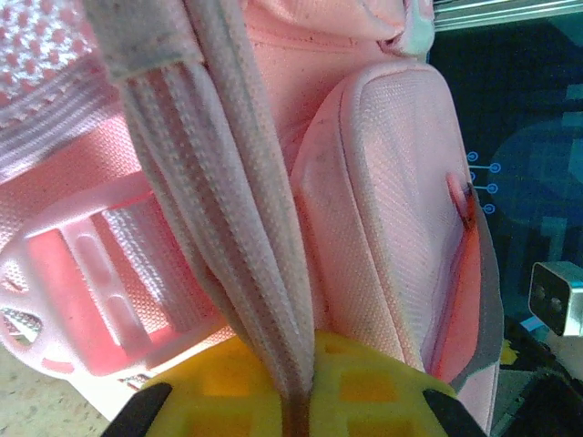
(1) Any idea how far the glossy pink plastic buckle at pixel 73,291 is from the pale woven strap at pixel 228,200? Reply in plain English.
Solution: The actual distance between the glossy pink plastic buckle at pixel 73,291 and the pale woven strap at pixel 228,200 is close to 0.051m.
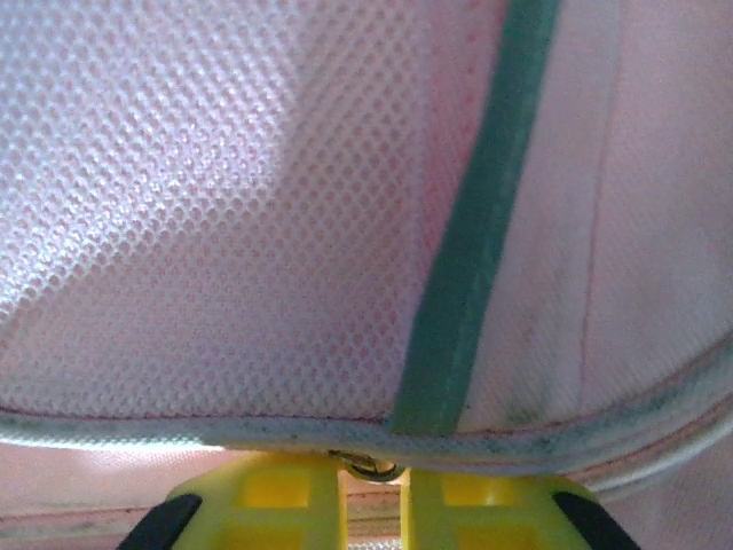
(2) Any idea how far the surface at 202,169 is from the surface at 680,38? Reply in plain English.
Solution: The actual distance between the surface at 202,169 and the surface at 680,38 is close to 0.071m.
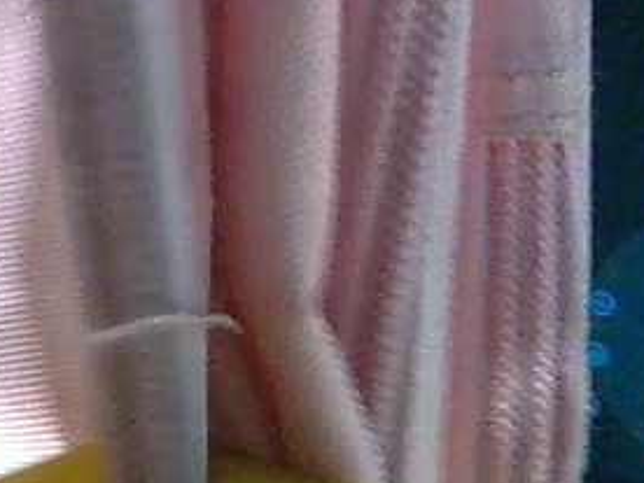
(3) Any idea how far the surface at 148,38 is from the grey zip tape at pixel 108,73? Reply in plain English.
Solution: The actual distance between the surface at 148,38 and the grey zip tape at pixel 108,73 is close to 0.004m.
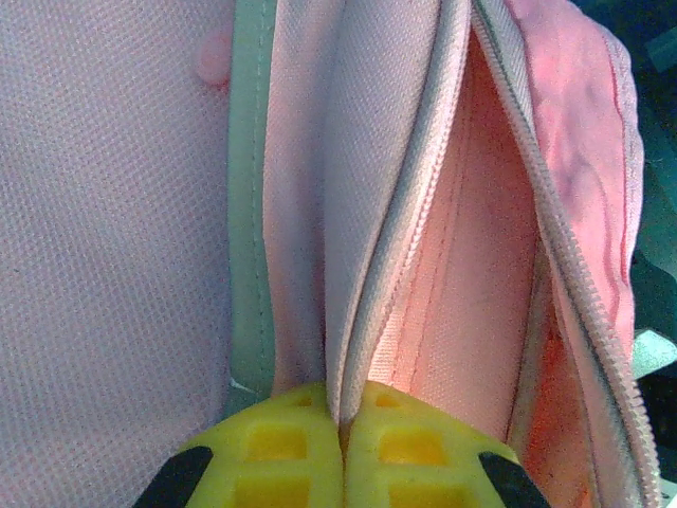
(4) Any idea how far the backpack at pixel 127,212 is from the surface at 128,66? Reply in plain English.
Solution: The actual distance between the backpack at pixel 127,212 and the surface at 128,66 is close to 0.039m.
